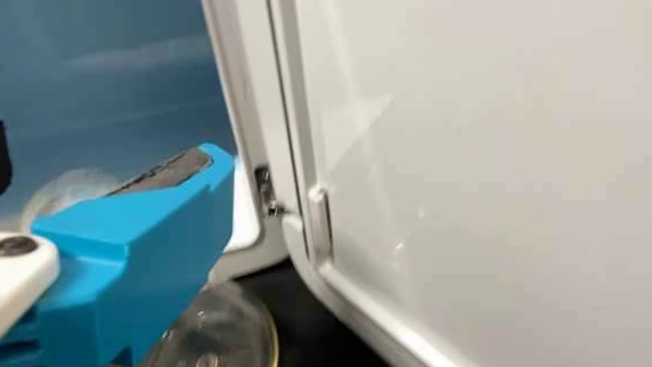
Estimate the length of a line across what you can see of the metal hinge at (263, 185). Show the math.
Physical span ~ 2.8 cm
Edges: (256, 169), (276, 216)
Span in the image = sqrt((276 - 256)**2 + (216 - 169)**2) = 51 px
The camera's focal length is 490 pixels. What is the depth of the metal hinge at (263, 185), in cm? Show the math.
Distance = focal length * physical span / span in the image = 490 * 2.8 / 51 = 26.9 cm
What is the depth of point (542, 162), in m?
0.133
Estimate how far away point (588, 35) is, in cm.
11.0
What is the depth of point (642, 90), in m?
0.106
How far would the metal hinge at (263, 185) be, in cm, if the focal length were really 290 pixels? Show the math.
Distance = focal length * physical span / span in the image = 290 * 2.8 / 51 = 15.9 cm
